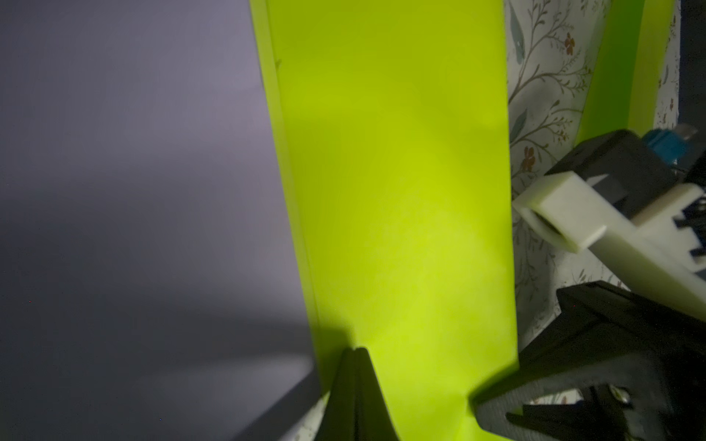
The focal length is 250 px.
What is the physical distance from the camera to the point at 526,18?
0.144 meters

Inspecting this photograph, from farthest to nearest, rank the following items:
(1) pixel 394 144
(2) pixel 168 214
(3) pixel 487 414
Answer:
(3) pixel 487 414, (1) pixel 394 144, (2) pixel 168 214

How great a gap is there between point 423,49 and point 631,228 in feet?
0.330

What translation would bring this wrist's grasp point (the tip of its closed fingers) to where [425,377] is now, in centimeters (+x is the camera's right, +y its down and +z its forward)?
(3.3, 1.7, 1.8)

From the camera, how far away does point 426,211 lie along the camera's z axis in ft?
0.342

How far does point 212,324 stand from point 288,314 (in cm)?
2.3

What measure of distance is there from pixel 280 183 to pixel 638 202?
0.434 ft

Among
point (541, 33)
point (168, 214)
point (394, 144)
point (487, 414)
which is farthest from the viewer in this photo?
point (541, 33)

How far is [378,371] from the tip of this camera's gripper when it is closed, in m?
0.015

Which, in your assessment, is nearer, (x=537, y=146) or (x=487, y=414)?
(x=487, y=414)

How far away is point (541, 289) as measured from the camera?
0.579ft

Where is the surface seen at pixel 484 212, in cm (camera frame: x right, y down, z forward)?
(6.4, -0.3, 12.0)

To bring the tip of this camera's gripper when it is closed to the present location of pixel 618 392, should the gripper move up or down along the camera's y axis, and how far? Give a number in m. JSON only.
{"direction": "down", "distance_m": 0.023}

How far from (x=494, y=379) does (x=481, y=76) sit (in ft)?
0.472

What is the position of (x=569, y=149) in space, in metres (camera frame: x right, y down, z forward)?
(0.161, -0.049, 0.183)

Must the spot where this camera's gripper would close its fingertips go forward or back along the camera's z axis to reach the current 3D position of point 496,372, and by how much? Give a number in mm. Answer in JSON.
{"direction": "forward", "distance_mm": 38}

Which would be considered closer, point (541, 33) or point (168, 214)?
point (168, 214)

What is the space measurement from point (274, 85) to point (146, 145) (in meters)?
0.037

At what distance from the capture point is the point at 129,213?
60 millimetres

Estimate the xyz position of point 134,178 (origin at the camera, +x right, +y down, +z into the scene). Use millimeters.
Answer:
(-53, -9, 60)

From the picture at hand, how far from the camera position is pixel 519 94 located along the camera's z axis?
0.475 ft

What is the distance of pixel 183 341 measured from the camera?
69 millimetres

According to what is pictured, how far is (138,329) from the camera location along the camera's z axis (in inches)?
2.49

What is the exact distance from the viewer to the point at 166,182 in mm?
63

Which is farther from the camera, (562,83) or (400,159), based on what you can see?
(562,83)

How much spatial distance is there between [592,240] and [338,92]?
0.109m

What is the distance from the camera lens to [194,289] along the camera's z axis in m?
0.069
